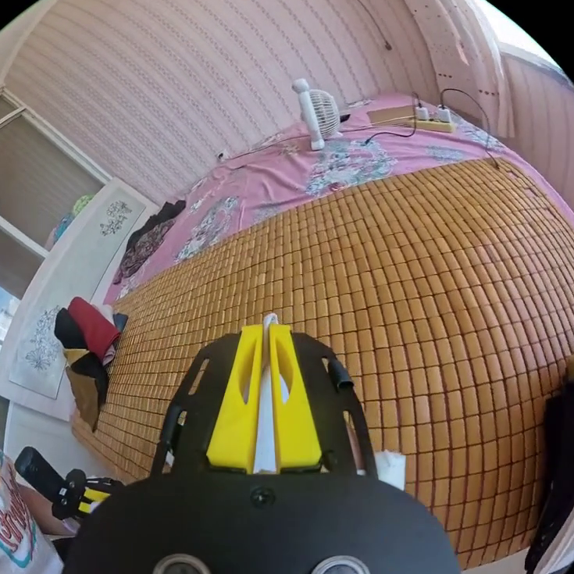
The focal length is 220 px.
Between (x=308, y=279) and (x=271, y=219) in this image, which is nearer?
(x=308, y=279)

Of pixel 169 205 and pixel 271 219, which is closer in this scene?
pixel 271 219

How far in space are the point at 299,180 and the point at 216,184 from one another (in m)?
0.65

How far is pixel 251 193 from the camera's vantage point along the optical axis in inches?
32.08

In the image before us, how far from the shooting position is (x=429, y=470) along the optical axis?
16.9cm

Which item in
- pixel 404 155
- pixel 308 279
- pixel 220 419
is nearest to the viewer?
pixel 220 419

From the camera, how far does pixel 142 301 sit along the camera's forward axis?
0.77 m

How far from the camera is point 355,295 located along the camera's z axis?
361mm

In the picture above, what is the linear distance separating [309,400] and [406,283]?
325mm

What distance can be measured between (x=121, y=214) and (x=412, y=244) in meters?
1.83

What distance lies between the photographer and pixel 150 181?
147.1cm

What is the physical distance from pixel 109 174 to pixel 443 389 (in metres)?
2.28

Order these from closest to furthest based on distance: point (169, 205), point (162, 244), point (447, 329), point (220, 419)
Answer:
point (220, 419) < point (447, 329) < point (162, 244) < point (169, 205)

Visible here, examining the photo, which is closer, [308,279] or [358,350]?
[358,350]

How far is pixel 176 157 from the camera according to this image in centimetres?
136.2

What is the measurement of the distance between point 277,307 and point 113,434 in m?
0.63

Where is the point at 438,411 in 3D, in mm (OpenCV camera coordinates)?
(194, 143, 207)

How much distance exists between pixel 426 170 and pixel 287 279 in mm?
462

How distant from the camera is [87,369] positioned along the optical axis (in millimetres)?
541

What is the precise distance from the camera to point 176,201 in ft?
4.34

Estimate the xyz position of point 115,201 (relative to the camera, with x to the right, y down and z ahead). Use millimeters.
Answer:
(-1283, -727, 1321)

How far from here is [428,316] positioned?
286 mm

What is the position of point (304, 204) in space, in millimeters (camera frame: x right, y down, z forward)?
(52, -229, 596)
